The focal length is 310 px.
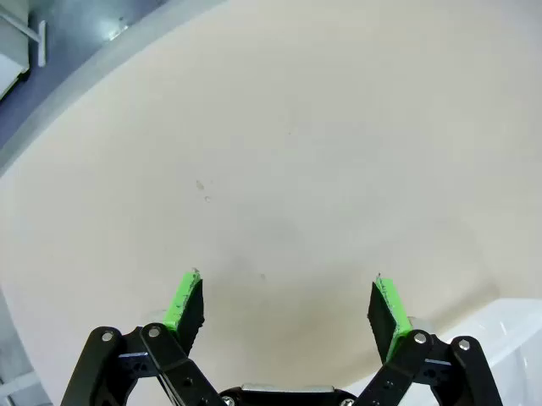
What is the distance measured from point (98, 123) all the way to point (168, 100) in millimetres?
84

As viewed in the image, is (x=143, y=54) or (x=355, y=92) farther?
(x=143, y=54)

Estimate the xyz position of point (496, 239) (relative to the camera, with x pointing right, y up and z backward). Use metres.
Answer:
(0.194, -0.028, -0.213)

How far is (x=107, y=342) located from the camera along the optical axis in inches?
3.40

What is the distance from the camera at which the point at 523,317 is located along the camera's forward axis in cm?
20.1

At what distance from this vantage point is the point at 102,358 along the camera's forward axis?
79 mm

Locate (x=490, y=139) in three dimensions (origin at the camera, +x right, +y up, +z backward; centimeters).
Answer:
(19.7, 6.2, -22.1)

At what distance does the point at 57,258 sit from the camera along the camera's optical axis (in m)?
0.269

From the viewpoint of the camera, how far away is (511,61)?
22.3 cm

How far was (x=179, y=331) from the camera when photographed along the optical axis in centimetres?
10.2

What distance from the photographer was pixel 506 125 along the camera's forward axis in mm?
220

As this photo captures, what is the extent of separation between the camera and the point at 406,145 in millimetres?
232

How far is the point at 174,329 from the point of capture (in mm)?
100

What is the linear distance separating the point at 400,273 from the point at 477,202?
0.092 metres

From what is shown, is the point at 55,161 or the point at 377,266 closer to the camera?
the point at 377,266

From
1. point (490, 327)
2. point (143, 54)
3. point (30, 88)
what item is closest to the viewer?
point (490, 327)

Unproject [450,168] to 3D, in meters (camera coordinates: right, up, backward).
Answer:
(0.150, 0.032, -0.225)

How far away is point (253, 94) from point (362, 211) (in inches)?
5.30

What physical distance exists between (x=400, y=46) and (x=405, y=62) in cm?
1.7

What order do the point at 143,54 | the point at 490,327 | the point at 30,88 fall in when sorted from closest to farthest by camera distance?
the point at 490,327 < the point at 143,54 < the point at 30,88

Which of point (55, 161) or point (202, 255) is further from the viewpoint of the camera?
point (55, 161)

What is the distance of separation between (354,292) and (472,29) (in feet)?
0.954

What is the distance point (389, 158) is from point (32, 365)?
1.530 ft
